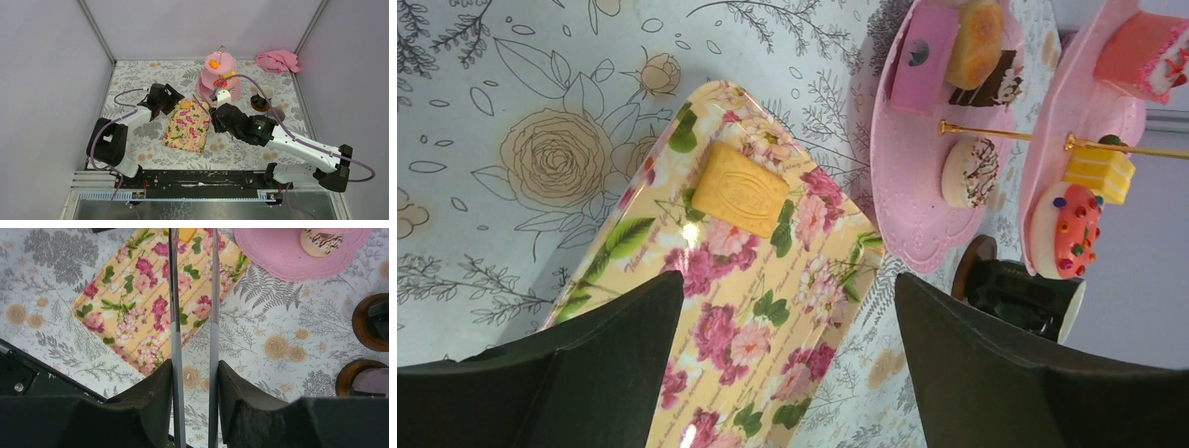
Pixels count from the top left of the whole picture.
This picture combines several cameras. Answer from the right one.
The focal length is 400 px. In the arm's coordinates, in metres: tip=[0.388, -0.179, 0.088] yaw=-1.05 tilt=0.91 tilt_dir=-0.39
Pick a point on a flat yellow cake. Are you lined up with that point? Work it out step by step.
Flat yellow cake: at (738, 189)
Going straight down, the gripper lands at: (680, 225)
Offset right in the picture ~ 0.032 m
Offset up in the picture ~ 0.015 m
Picture right, in the arm's axes = (cos(yaw), sin(yaw)) = (cos(-1.05), sin(-1.05)) = (0.498, -0.867)
Picture up, in the arm's axes = (-sin(yaw), cos(yaw)) = (0.867, 0.498)
Move = offset right * picture right + offset up * picture up = 0.032 * (0.498, -0.867) + 0.015 * (0.867, 0.498) = (0.029, -0.020) m
New position = tip + move = (0.388, -0.179) + (0.029, -0.020) = (0.417, -0.199) m
Length of the move = sqrt(0.029**2 + (-0.020)**2) = 0.035 m
Lined up (within 0.02 m)? 0.035 >= 0.02, so no
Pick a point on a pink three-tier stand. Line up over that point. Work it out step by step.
Pink three-tier stand: at (920, 185)
Going straight down, the gripper lands at: (680, 225)
Offset right in the picture ~ 0.235 m
Offset up in the picture ~ -0.023 m, after correcting for the viewing angle (in raw pixels, the point is above the landing spot)
Picture right, in the arm's axes = (cos(yaw), sin(yaw)) = (cos(-1.05), sin(-1.05)) = (0.498, -0.867)
Picture up, in the arm's axes = (-sin(yaw), cos(yaw)) = (0.867, 0.498)
Move = offset right * picture right + offset up * picture up = 0.235 * (0.498, -0.867) + (-0.023) * (0.867, 0.498) = (0.097, -0.215) m
New position = tip + move = (0.388, -0.179) + (0.097, -0.215) = (0.485, -0.394) m
Length of the move = sqrt(0.097**2 + (-0.215)**2) = 0.236 m
Lined up before moving (within 0.02 m)? 0.236 >= 0.02, so no
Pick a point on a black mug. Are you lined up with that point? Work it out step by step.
Black mug: at (1023, 293)
Going straight down, the gripper lands at: (680, 225)
Offset right in the picture ~ 0.368 m
Offset up in the picture ~ -0.160 m
Picture right, in the arm's axes = (cos(yaw), sin(yaw)) = (cos(-1.05), sin(-1.05)) = (0.498, -0.867)
Picture up, in the arm's axes = (-sin(yaw), cos(yaw)) = (0.867, 0.498)
Move = offset right * picture right + offset up * picture up = 0.368 * (0.498, -0.867) + (-0.160) * (0.867, 0.498) = (0.045, -0.399) m
New position = tip + move = (0.388, -0.179) + (0.045, -0.399) = (0.433, -0.578) m
Length of the move = sqrt(0.045**2 + (-0.399)**2) = 0.402 m
Lined up (within 0.02 m)? 0.402 >= 0.02, so no
